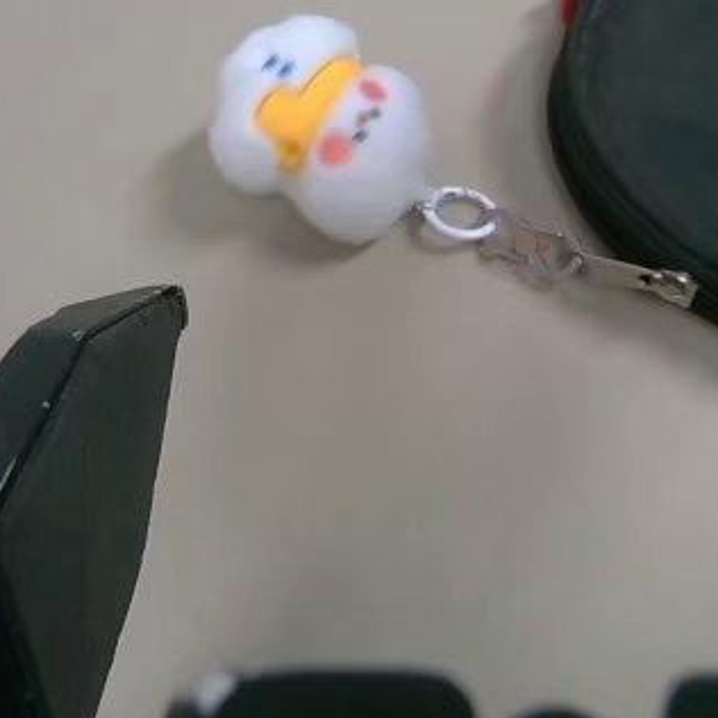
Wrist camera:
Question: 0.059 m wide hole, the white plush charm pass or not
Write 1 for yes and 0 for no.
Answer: 1

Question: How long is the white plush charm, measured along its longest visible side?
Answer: 0.066 m

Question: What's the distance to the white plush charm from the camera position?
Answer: 0.235 m

